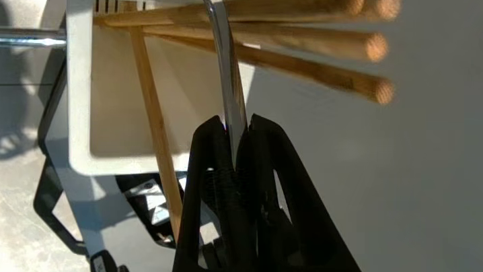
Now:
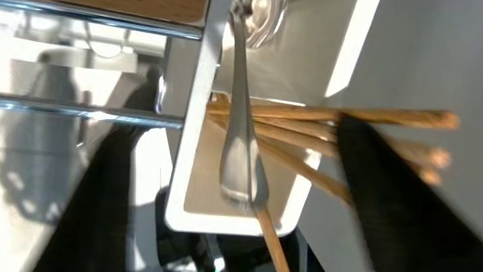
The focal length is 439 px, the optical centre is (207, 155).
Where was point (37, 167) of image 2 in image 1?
out of view
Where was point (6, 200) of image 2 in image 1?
out of view
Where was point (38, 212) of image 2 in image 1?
out of view
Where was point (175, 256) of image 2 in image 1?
[136, 179]
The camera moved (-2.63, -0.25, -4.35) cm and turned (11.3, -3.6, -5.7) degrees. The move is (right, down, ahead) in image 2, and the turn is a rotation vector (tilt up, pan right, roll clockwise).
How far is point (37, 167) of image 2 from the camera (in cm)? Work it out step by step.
In image 1: out of view, so can't triangulate
Depth ~ 87.8 cm
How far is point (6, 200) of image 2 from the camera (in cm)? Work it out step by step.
In image 1: out of view, so can't triangulate
Depth ~ 89.6 cm
